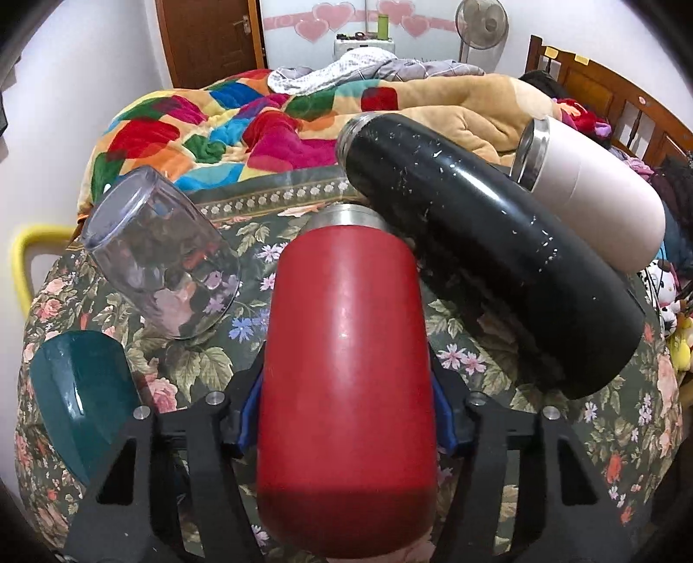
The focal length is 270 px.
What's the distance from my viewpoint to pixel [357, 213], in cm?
10.8
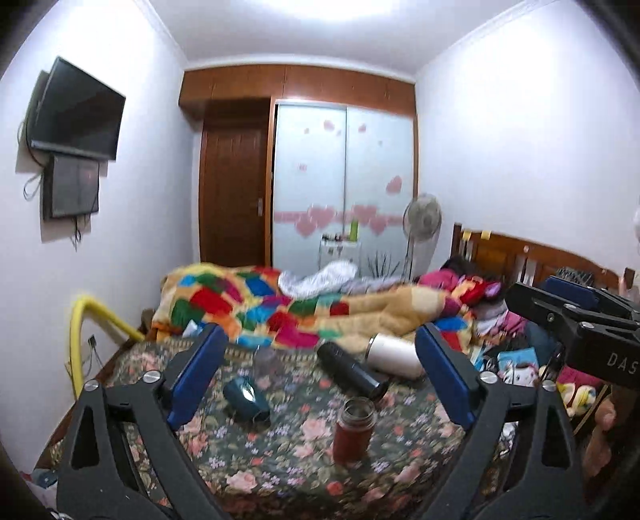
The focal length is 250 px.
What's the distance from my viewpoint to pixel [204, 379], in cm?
8.5
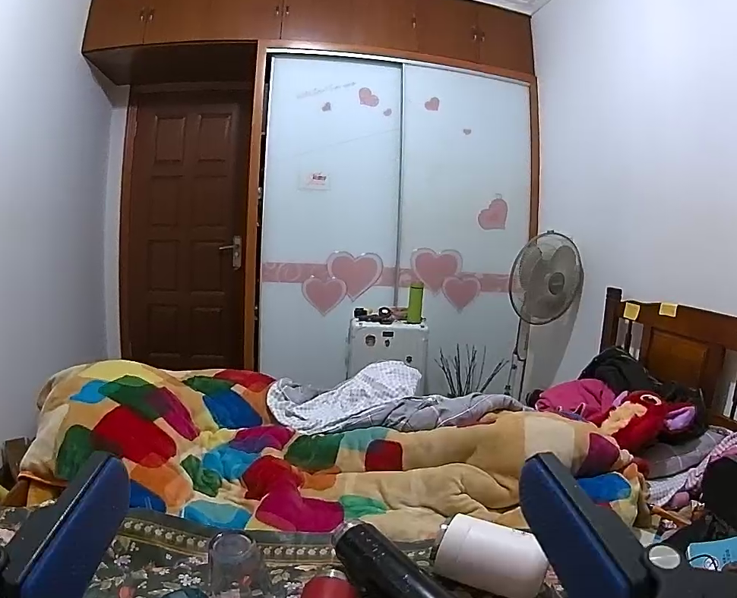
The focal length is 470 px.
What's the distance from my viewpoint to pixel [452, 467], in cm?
86.9
